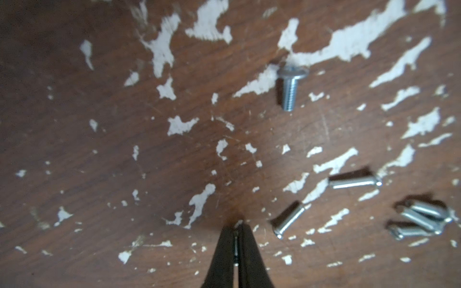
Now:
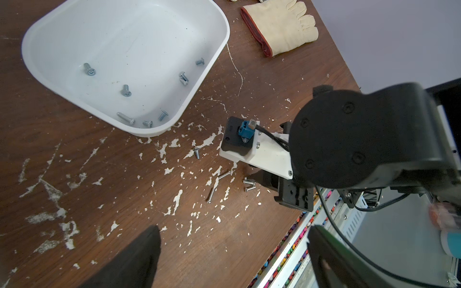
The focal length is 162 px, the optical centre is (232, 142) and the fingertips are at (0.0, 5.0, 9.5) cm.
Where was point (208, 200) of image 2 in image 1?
[280, 225]
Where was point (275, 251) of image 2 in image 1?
out of view
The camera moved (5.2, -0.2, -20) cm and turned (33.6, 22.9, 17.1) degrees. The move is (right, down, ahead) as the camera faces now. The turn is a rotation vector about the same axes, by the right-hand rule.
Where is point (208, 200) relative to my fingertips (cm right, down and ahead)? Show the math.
Same point in image 1: (280, 225)
Lens distortion: small
Without the rotation = (280, 225) rotated by (-33.6, -22.9, -17.1) degrees = (277, 378)
Parallax in y = 378 − 200 = 178 px
Pixels from centre = 378 − 142 = 236 px
Depth = (focal length × move down − pixels from centre × move ahead) / parallax = (162 × (-0.2) − 236 × (-20)) / 178 = (-32.4 − (-4720)) / 178 = 4687.6 / 178 = 26.3 cm
Right of the camera ≈ -3.9 cm
Down from the camera ≈ 8.9 cm
From the fingertips = (right, down, depth) − fingertips = (-3.9, 8.9, 26.3) − (0.0, 5.0, 9.5) = (-3.9, 3.9, 16.8) cm
Between the fingers? no
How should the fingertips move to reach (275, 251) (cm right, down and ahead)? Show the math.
Same point in image 1: out of view, so can't triangulate
Depth by eye ≈ 29.7 cm
Right of the camera ≈ 8.0 cm
Down from the camera ≈ 18.8 cm
From the fingertips = (right, down, depth) − fingertips = (8.0, 18.8, 29.7) − (0.0, 5.0, 9.5) = (8.0, 13.8, 20.2) cm
Between the fingers? no
